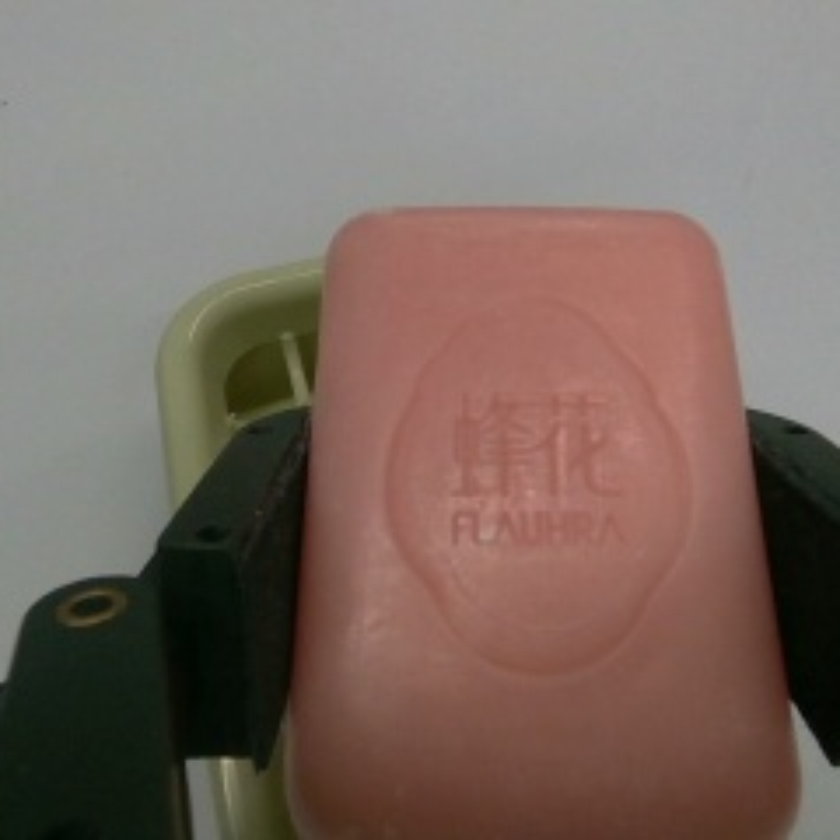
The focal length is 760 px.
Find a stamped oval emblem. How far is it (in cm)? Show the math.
Pixel: (537, 470)
Opposite edges: (444, 347), (629, 623)
Span in the image = sqrt((629 - 444)**2 + (623 - 347)**2) = 332 px
Physical span ~ 3.5 cm
Distance from the camera = focal length * physical span / span in the image = 760 * 3.5 / 332 = 8.0 cm
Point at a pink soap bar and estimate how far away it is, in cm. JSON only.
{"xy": [544, 694], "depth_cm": 7.2}
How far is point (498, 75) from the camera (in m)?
0.23
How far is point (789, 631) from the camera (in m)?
0.08
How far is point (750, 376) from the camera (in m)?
0.18
